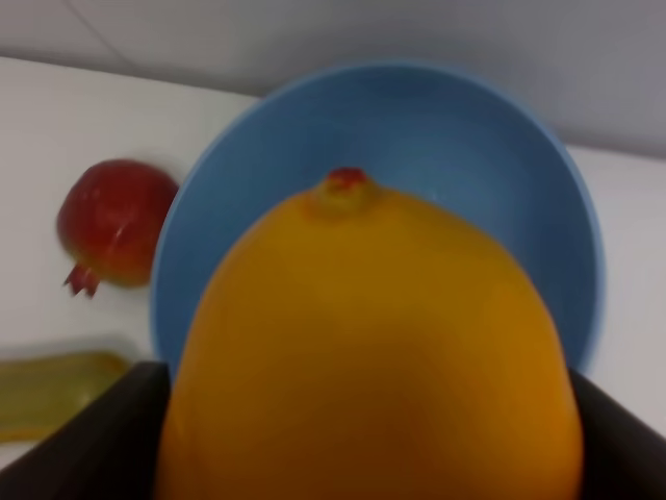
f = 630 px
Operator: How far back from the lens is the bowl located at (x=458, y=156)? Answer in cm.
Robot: roughly 35.5 centimetres
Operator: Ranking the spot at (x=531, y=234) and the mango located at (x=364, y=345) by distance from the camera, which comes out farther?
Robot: the spot at (x=531, y=234)
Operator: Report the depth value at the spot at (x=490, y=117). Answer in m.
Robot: roughly 0.318 metres
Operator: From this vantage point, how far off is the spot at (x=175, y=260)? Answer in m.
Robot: roughly 0.317 metres
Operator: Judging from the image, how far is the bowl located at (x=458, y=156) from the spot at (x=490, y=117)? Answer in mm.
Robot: roughly 41 millimetres
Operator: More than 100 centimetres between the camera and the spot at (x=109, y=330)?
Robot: no
